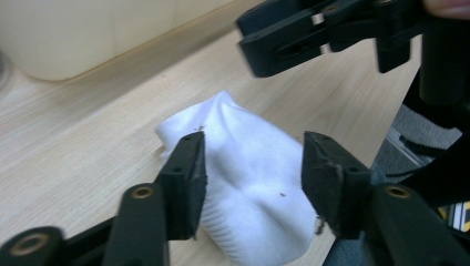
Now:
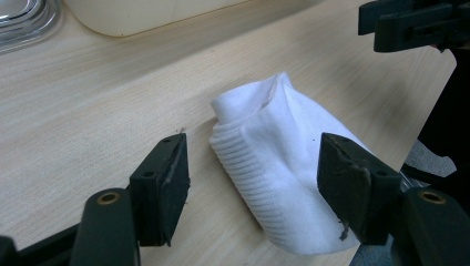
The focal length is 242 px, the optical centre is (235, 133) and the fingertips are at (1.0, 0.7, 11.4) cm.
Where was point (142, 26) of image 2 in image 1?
[85, 66]
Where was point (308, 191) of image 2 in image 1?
[255, 205]
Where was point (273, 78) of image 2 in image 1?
[212, 98]
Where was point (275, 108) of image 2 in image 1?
[214, 128]
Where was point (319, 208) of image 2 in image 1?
[268, 221]
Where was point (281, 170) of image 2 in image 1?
[225, 189]
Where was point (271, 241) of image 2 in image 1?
[228, 258]
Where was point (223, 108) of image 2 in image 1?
[166, 135]
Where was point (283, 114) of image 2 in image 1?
[222, 134]
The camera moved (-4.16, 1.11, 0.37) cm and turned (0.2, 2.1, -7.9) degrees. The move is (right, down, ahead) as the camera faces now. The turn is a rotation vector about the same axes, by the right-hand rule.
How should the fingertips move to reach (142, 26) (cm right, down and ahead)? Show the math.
Match in image 1: (85, 66)
Lens distortion: small
With the camera's turn undone = (85, 66) rotated by (-0.2, -2.1, 7.9) degrees = (84, 44)
Parallax in x = 84 − 142 = -58 px
Pixels from centre = 84 − 235 = -151 px
Depth = (focal length × move right − pixels from centre × move ahead) / parallax = (242 × (-4.16) − (-151) × 0.37) / (-58) = (-1006.72 − (-55.87)) / (-58) = -950.85 / (-58) = 16.4 cm
Right of the camera = (x − centre x) × depth / focal length = (142 − 235) × 16.4 / 242 = -6.3 cm
Down from the camera = (y − centre y) × depth / focal length = (26 − 133) × 16.4 / 242 = -7.3 cm
Offset = (right, down, depth) − fingertips = (-6.3, -7.3, 16.4) − (1.0, 0.7, 11.4) = (-7.3, -8.0, 5.0) cm
If I closed now, would that point be between the fingertips? no
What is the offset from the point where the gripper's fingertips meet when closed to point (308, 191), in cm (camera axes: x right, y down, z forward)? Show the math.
Match in image 1: (255, 205)
Lens distortion: small
With the camera's turn undone = (255, 205) rotated by (-0.2, -2.1, 7.9) degrees = (236, 207)
Parallax in x = 236 − 308 = -72 px
Pixels from centre = 236 − 235 = 1 px
Depth = (focal length × move right − pixels from centre × move ahead) / parallax = (242 × (-4.16) − 1 × 0.37) / (-72) = (-1006.72 − 0.37) / (-72) = -1007.09 / (-72) = 14.0 cm
Right of the camera = (x − centre x) × depth / focal length = (308 − 235) × 14.0 / 242 = 4.2 cm
Down from the camera = (y − centre y) × depth / focal length = (191 − 133) × 14.0 / 242 = 3.4 cm
Offset = (right, down, depth) − fingertips = (4.2, 3.4, 14.0) − (1.0, 0.7, 11.4) = (3.2, 2.7, 2.6) cm
If I closed now, would that point be between the fingertips? no
